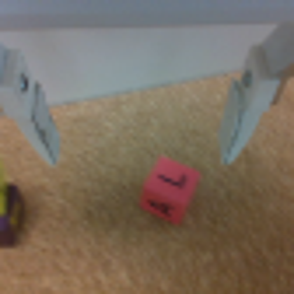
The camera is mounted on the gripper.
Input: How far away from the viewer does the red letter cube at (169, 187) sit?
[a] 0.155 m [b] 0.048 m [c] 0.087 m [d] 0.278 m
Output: d
